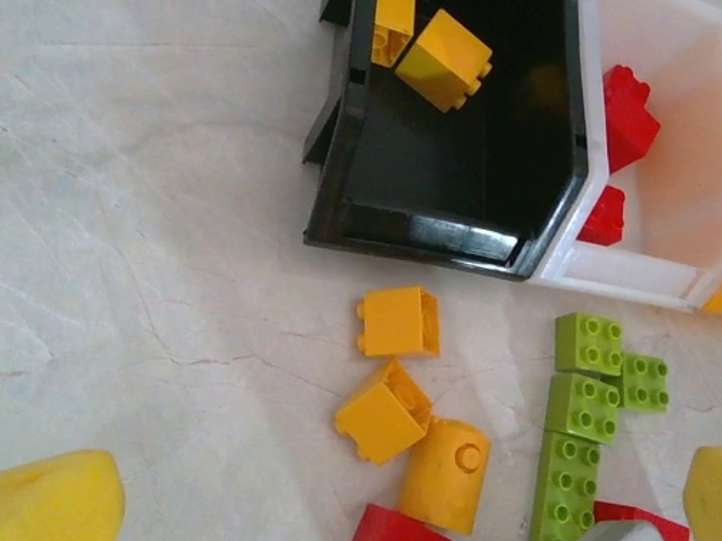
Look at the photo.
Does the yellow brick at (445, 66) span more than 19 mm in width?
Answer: Yep
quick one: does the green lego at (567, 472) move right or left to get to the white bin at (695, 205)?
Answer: right
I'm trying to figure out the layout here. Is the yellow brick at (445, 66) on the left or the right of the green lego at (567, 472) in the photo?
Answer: left
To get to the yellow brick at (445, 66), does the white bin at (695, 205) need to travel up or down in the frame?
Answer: up
